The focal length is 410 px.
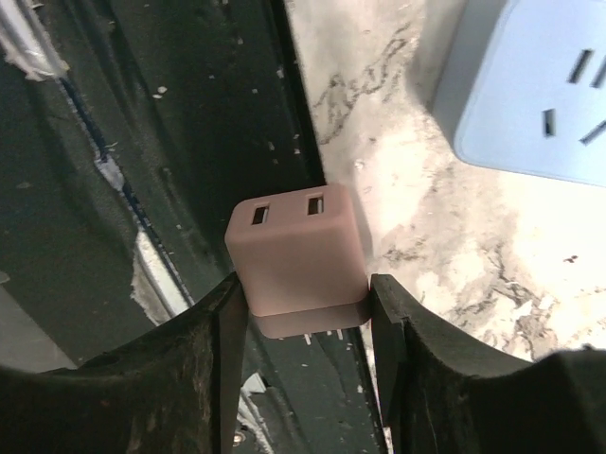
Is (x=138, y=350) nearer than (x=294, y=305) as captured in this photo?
Yes

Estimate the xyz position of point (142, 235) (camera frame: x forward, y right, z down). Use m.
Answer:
(0.150, -0.057, 0.003)

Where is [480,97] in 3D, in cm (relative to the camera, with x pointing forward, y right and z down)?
(9.6, 4.3, -3.1)

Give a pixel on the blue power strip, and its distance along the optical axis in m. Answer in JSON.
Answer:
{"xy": [580, 105], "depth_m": 0.096}

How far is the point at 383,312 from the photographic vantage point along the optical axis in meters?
0.109

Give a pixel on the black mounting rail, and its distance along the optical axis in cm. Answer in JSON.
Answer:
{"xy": [211, 113], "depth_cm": 12.7}

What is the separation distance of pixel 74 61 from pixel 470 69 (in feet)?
0.347

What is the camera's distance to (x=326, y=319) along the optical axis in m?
0.137

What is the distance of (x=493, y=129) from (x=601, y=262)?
107 mm

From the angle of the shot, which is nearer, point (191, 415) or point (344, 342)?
point (191, 415)

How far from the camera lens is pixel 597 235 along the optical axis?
0.506 feet

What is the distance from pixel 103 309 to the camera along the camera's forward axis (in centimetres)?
16.9

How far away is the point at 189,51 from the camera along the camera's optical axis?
4.59 inches

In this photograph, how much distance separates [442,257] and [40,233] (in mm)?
148

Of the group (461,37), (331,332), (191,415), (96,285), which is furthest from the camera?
(331,332)

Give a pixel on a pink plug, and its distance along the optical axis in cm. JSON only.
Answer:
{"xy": [295, 241], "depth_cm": 12.2}

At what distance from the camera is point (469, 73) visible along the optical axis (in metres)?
0.097

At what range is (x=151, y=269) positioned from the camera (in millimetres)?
159

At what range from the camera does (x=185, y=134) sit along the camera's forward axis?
13.0cm

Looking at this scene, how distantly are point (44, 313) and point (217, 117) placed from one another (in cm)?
11.2
